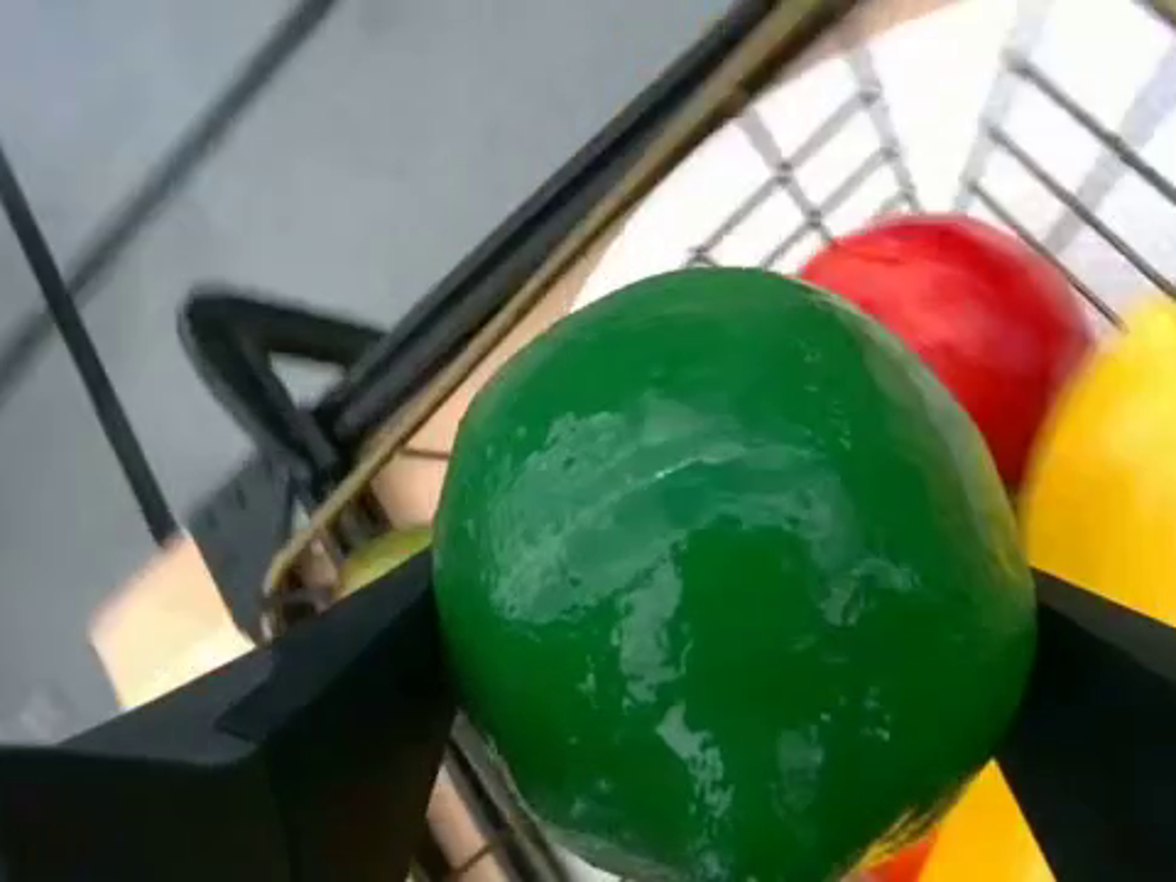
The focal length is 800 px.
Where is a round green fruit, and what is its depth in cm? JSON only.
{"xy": [736, 564], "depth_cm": 6.8}
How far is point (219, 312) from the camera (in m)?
0.318
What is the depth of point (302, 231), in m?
1.437
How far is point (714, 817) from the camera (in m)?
0.069
